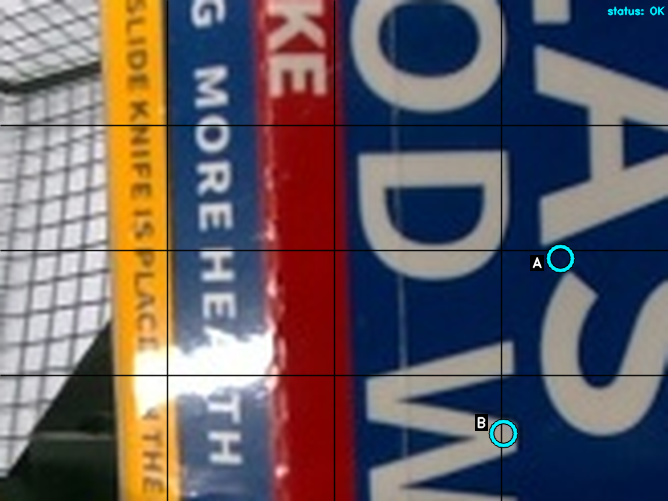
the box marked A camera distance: 6 centimeters
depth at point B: 6 centimeters
